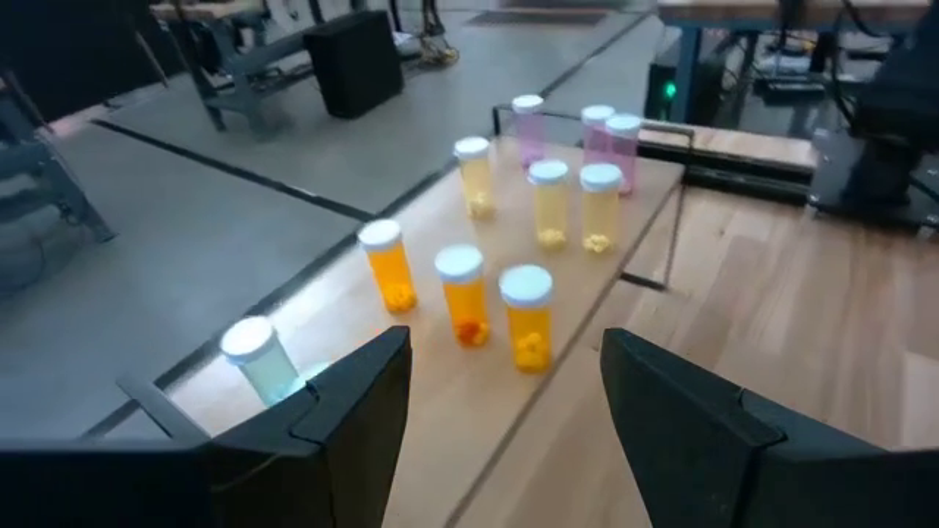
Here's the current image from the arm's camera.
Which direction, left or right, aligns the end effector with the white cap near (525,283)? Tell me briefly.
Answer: right
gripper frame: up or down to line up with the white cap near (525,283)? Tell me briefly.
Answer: Move the gripper down.
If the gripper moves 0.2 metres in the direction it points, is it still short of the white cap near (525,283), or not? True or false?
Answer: False.
